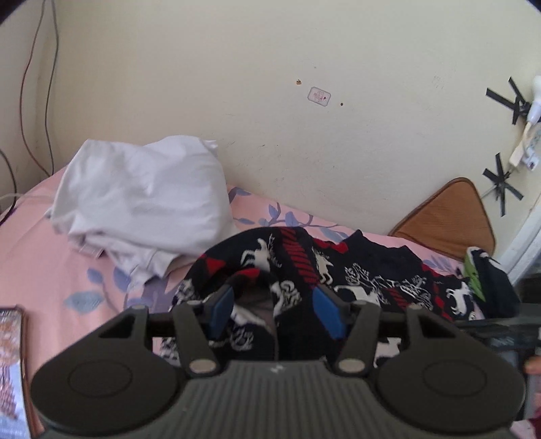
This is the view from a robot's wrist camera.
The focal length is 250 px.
> what is distance of the point at <324, 52> to the camera
Roughly 30.8 cm from the viewpoint.
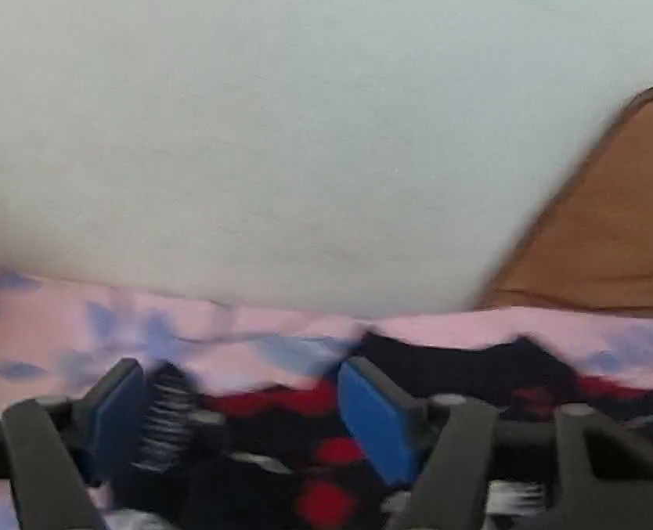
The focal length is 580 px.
> what is distance of the point at <70, 204> to the camera
Roughly 32.6 cm from the viewpoint.
